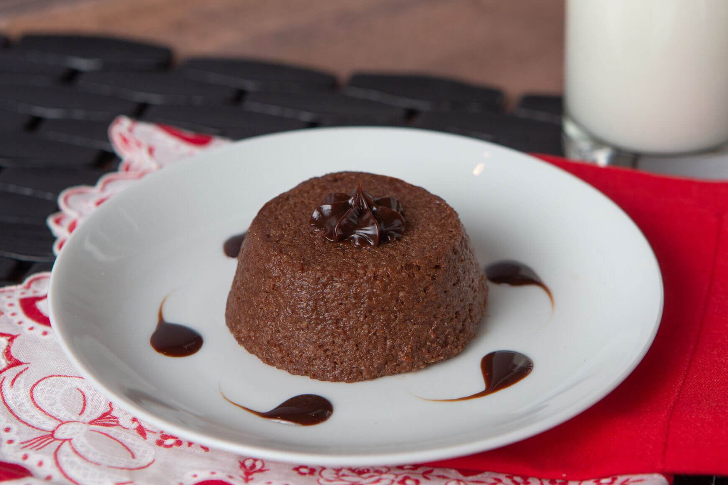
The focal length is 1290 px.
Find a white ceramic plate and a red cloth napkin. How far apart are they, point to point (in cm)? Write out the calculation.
White ceramic plate: pixel (389, 406), depth ≈ 35.2 cm
Red cloth napkin: pixel (687, 339), depth ≈ 36.6 cm
Gap across the image ≈ 8.6 cm
Depth gap = 36.6 − 35.2 = 1.4 cm
Straight-line distance = √(gap across the image² + depth gap²) = √(8.6² + 1.4²) = 8.7 cm
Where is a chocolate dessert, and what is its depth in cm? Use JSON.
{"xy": [354, 280], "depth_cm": 35.4}
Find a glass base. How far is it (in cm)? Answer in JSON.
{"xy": [678, 165], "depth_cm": 44.7}
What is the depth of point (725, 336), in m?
0.368
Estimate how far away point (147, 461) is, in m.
0.330
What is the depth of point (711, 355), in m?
0.360
